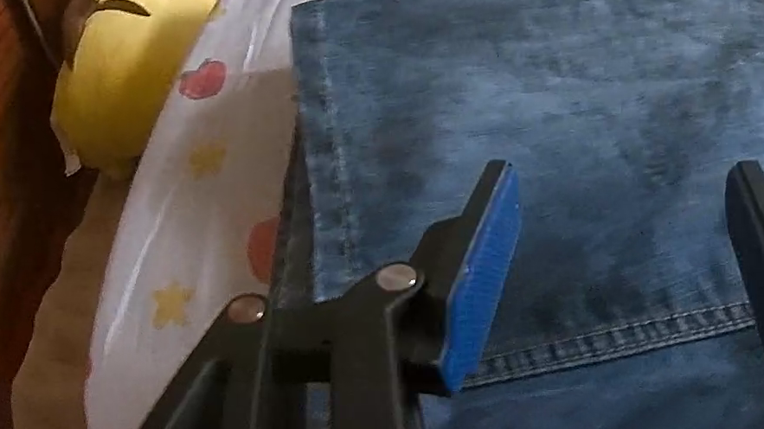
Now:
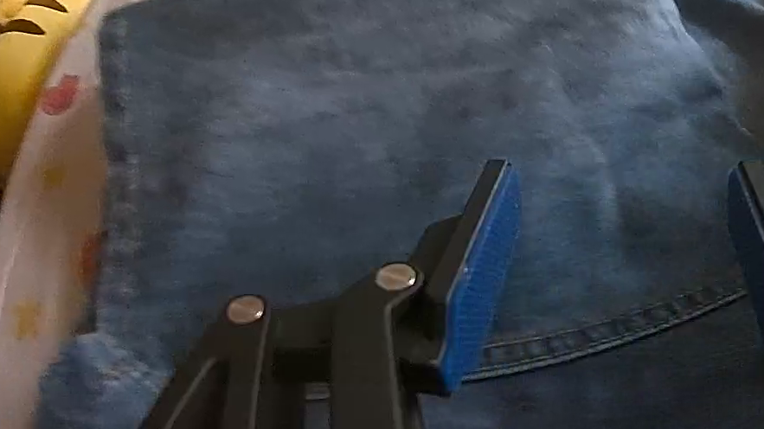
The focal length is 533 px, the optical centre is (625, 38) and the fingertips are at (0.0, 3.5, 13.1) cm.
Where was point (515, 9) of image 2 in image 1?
[708, 32]
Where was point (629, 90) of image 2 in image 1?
out of view
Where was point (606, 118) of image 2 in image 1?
out of view
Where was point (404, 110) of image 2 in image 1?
[625, 114]
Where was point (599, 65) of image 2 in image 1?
out of view
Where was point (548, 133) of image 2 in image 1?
[760, 133]
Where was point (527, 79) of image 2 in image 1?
[734, 89]
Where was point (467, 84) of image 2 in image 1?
[680, 93]
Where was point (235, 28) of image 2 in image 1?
[451, 30]
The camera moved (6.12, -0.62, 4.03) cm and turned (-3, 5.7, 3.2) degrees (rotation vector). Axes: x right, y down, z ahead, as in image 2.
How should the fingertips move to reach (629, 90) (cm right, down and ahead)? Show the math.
In image 1: out of view, so can't triangulate
Estimated depth ≈ 20.1 cm
Right of the camera = (x - centre x) * depth / focal length = (629 - 625) * 20.1 / 533 = 0.2 cm
Down from the camera = (y - centre y) * depth / focal length = (90 - 38) * 20.1 / 533 = 2.0 cm
Offset = (right, down, depth) - fingertips = (0.2, 2.0, 20.1) - (0.0, 3.5, 13.1) = (0.2, -1.5, 7.0) cm
Between the fingers? no
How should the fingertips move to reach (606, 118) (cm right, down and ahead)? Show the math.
In image 1: out of view, so can't triangulate
Estimated depth ≈ 19.0 cm
Right of the camera = (x - centre x) * depth / focal length = (606 - 625) * 19.0 / 533 = -0.7 cm
Down from the camera = (y - centre y) * depth / focal length = (118 - 38) * 19.0 / 533 = 2.9 cm
Offset = (right, down, depth) - fingertips = (-0.7, 2.9, 19.0) - (0.0, 3.5, 13.1) = (-0.7, -0.6, 5.9) cm
Between the fingers? no
